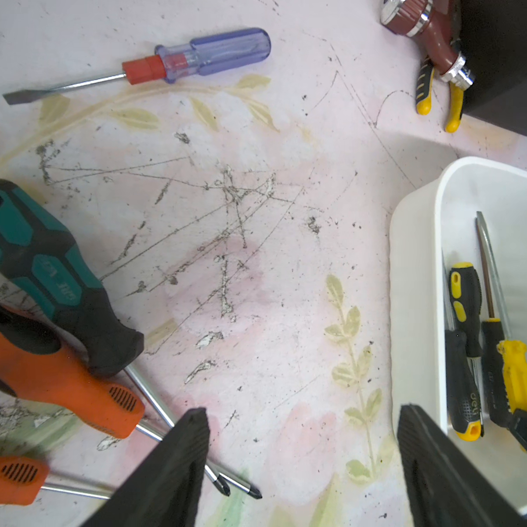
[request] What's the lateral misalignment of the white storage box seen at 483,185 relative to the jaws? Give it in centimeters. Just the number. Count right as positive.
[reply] +16.4
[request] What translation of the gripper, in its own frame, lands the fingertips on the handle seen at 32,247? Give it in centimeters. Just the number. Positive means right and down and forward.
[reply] (-12.9, -2.8, +6.5)
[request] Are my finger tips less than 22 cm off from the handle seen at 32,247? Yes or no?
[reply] yes
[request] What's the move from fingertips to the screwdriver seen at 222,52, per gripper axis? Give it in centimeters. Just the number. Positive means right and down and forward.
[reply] (-5.6, -11.4, +18.1)
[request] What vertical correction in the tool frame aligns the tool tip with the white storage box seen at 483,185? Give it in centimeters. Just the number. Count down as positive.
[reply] -2.1
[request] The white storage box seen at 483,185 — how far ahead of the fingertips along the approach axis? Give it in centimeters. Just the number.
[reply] 20.5
